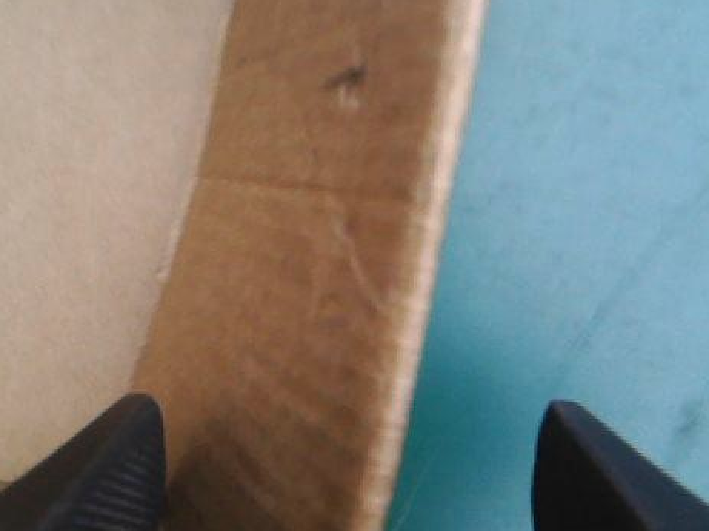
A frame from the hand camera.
[request] Based on this photo, what's the distance between the spot at [560, 510] and the spot at [68, 207] (cm)?
[reply] 13.4 cm
[request] Based on this photo, what's the distance between the spot at [611, 265] and the spot at [640, 53] (cm)?
[reply] 4.9 cm
[request] Based on this photo, what's the distance between the spot at [56, 471] and the spot at [34, 300] (cm)?
[reply] 10.5 cm
[request] From the camera, how far is the spot at [56, 471] (cm)?
[reply] 9.2 cm
[request] From where this photo was taken, how far away is the spot at [68, 207] (cm)?
[reply] 18.5 cm
[request] How far does the camera sit from the spot at [640, 53] (cm)?
[reply] 17.7 cm
